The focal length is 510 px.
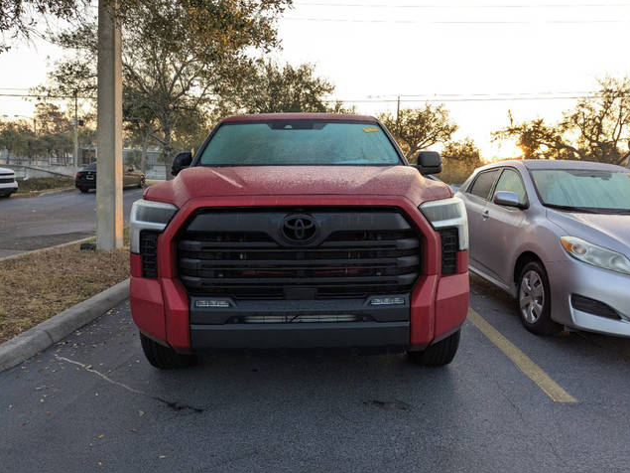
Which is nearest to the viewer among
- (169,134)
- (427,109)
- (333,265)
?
(333,265)

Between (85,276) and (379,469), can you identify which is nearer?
(379,469)

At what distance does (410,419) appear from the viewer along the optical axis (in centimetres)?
300

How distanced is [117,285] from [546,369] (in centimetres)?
457

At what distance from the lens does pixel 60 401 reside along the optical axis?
3.23 m

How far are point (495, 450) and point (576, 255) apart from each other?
2180 mm

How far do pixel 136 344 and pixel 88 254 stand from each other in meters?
4.15

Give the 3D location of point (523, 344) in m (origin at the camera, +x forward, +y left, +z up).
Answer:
(4.45, -1.81, -0.94)

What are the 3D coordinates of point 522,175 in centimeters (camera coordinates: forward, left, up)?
(563, -228, 67)

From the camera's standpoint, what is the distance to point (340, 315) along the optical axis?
116 inches

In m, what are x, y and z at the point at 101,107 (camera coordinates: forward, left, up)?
(8.10, 3.38, 2.04)

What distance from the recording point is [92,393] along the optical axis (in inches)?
133

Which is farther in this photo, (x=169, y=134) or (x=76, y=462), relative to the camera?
(x=169, y=134)

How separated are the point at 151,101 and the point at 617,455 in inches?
1081

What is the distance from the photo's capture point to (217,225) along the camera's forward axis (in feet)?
9.61

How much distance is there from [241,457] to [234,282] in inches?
36.7

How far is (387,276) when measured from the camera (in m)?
3.00

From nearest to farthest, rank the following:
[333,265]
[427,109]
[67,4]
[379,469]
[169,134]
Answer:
[379,469], [333,265], [67,4], [169,134], [427,109]

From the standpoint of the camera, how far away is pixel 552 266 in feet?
14.4

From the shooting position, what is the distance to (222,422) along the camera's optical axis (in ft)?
9.70

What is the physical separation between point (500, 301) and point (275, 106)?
30706 millimetres

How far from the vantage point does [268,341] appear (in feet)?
9.54
